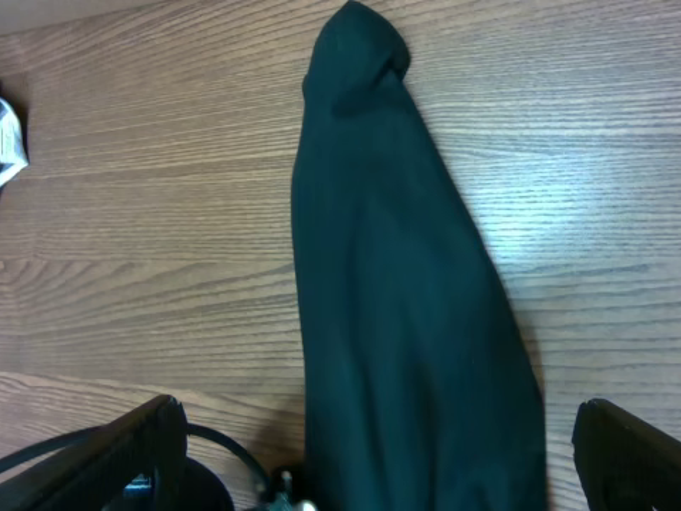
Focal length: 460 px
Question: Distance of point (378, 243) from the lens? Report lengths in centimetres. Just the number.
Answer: 35.9

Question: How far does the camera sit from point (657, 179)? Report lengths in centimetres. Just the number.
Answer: 29.6

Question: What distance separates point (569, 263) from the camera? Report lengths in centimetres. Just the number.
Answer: 31.7

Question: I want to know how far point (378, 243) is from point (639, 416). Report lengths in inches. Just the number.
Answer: 8.7

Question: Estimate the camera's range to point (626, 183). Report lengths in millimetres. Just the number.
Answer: 303

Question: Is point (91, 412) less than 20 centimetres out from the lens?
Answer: No

